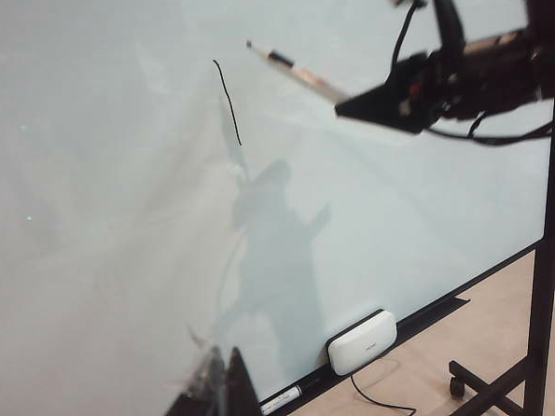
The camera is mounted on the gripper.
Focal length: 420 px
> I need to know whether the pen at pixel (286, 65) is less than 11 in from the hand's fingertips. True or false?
False.
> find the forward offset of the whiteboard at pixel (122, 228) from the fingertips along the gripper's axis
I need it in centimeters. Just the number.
33.4
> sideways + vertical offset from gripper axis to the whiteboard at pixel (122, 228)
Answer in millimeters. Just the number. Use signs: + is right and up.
-155, -189
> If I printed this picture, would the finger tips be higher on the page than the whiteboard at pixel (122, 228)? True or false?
False.
